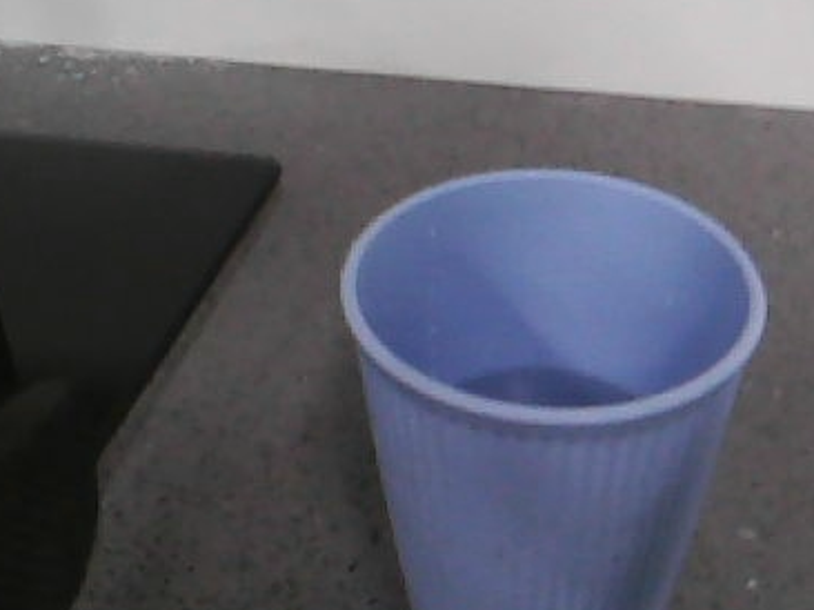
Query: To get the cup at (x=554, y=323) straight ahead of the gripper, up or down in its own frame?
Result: Down.
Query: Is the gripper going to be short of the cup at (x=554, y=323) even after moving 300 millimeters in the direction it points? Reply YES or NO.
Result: NO.
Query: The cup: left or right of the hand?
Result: right
